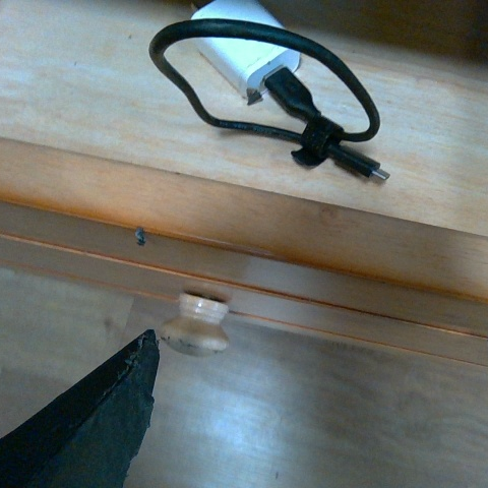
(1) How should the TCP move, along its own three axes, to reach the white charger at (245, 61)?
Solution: Go 28 mm to the left, 50 mm up and 145 mm forward.
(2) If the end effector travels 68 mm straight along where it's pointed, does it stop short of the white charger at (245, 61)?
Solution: Yes.
